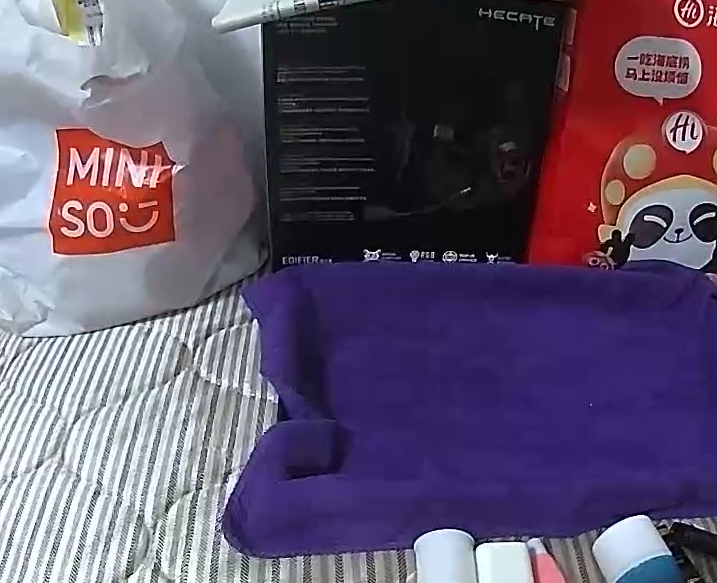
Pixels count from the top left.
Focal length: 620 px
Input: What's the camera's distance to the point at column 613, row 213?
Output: 46cm
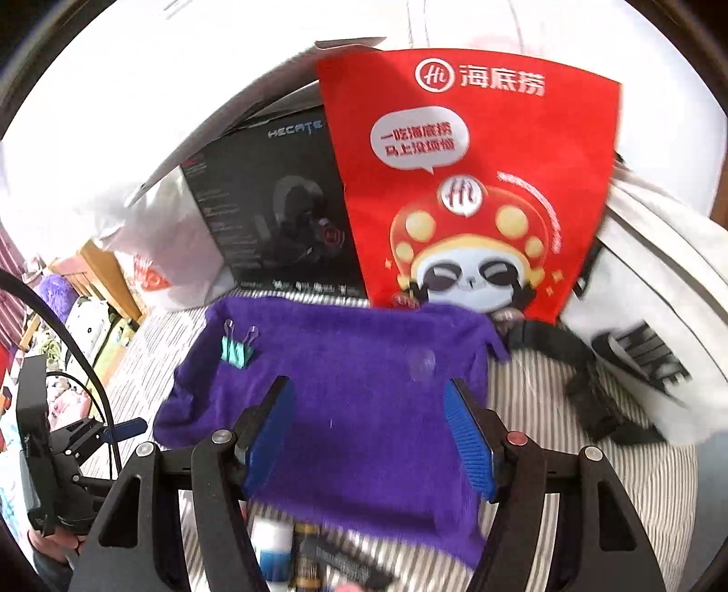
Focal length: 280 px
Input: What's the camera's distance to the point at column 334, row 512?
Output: 19cm
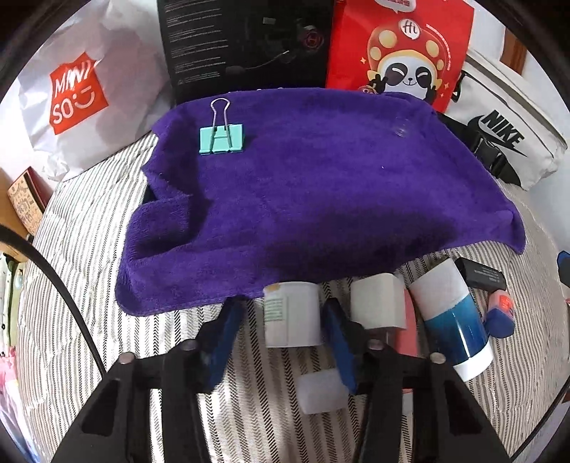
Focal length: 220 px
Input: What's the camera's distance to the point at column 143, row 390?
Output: 6cm
